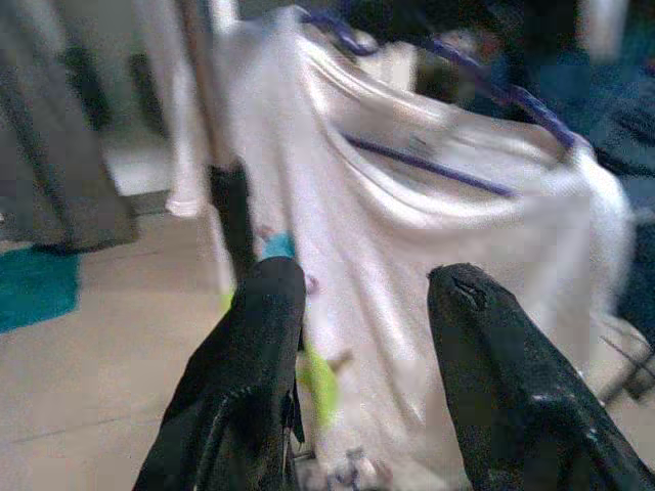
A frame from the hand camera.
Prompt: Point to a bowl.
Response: This image doesn't seem to have a bowl in it.

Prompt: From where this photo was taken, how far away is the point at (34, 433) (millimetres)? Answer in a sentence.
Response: As far as I can tell, the point at (34, 433) is 840mm from the camera.

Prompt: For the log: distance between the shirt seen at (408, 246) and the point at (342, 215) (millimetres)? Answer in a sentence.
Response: The shirt seen at (408, 246) and the point at (342, 215) sit about 58mm from each other.

